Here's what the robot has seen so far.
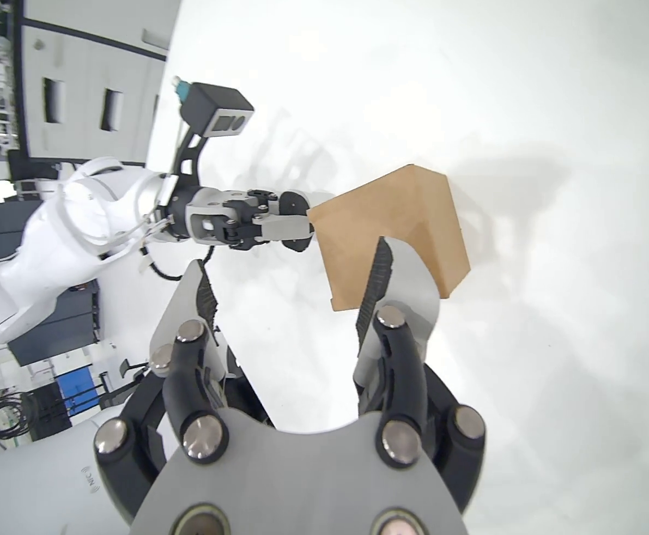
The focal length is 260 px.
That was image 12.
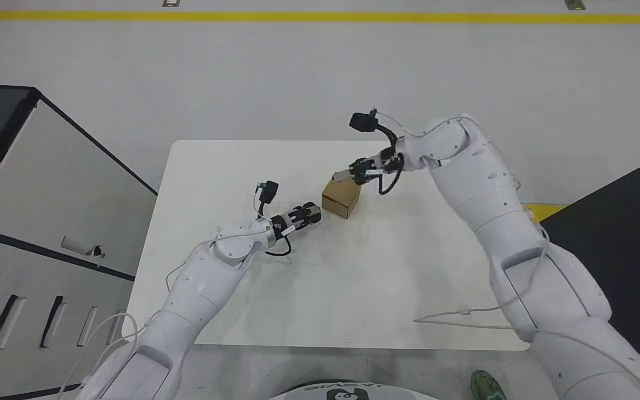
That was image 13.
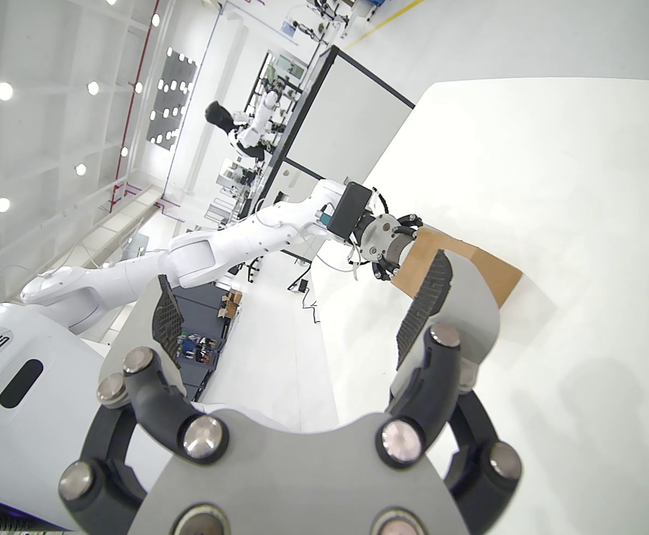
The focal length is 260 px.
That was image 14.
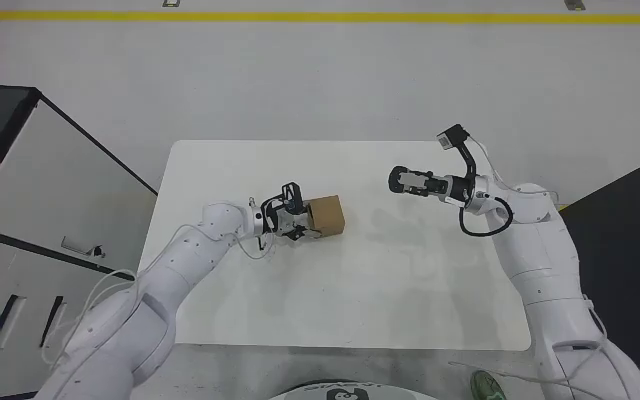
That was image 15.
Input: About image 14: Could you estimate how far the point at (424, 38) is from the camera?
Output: About 230.9 cm
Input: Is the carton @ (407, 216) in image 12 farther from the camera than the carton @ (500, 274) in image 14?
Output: Nope
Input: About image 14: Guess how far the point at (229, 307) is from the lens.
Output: About 468.5 cm
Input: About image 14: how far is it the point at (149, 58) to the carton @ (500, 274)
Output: About 694.2 cm
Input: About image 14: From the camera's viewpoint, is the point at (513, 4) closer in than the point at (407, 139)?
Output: Nope
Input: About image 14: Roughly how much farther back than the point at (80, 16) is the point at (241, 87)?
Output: About 207.6 cm
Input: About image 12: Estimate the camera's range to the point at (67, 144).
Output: About 65.2 cm
